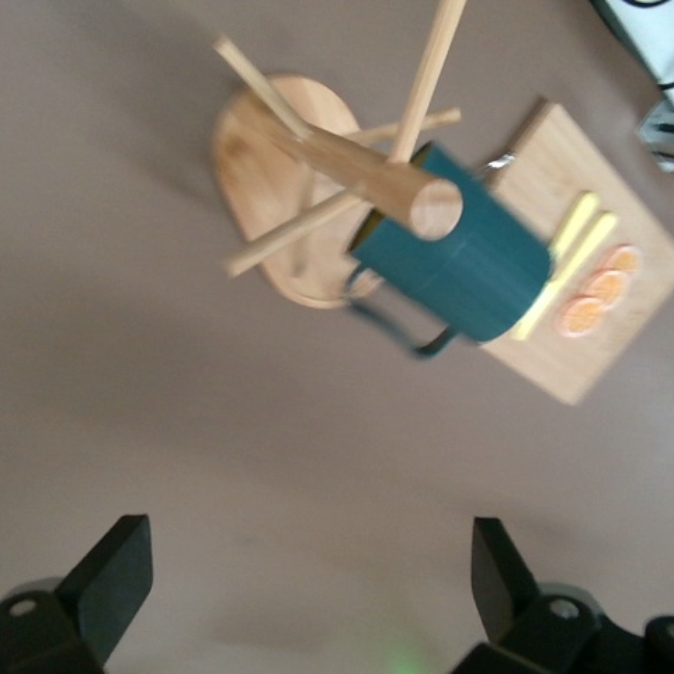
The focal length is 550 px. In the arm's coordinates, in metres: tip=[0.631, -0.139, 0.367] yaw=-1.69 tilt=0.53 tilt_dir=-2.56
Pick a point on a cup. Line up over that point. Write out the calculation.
Cup: at (461, 267)
Spot straight below the gripper: (180, 231)
Error right in the image ≈ 0.119 m
Error up in the image ≈ 0.033 m (as if seen from straight overhead; perspective puts the point's pixel below the landing spot)
Image right, in the arm's axes = (cos(yaw), sin(yaw)) = (cos(-1.69), sin(-1.69)) = (-0.119, -0.993)
Image up, in the arm's axes = (-sin(yaw), cos(yaw)) = (0.993, -0.119)
Move = error right × image right + error up × image up = 0.119 × (-0.119, -0.993) + 0.033 × (0.993, -0.119) = (0.019, -0.122) m
Target = tip + move = (0.631, -0.139) + (0.019, -0.122) = (0.650, -0.261) m
Distance to move = √(0.019² + (-0.122)²) = 0.123 m
Lined up to begin with (within 0.02 m)? 0.123 ≥ 0.02, so no
